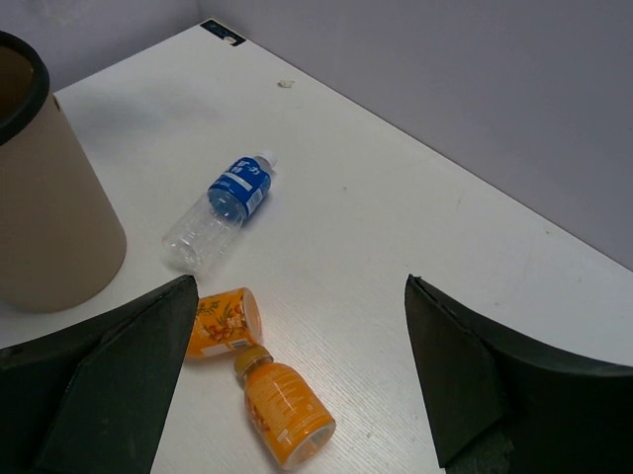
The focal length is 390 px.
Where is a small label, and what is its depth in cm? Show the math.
Pixel: (244, 180)
Opposite edges: (226, 170), (263, 197)
Size in pixels = sqrt((263 - 226)**2 + (197 - 170)**2) = 46 px
True size ~ 6.0 cm
Distance = focal length * true size / size in pixels = 390 * 6.0 / 46 = 50.9 cm
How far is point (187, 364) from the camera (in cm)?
43.8
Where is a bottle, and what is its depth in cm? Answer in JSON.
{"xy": [293, 422], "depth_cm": 34.9}
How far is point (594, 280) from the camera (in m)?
0.53
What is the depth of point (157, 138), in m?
0.62
